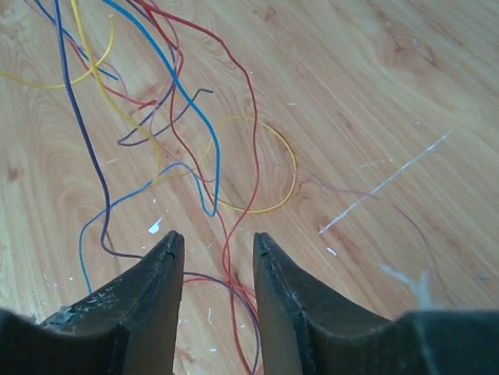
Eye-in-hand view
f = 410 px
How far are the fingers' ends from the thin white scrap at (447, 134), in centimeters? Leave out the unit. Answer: 33.9
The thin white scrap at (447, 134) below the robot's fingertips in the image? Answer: no
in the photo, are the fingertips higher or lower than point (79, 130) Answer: lower
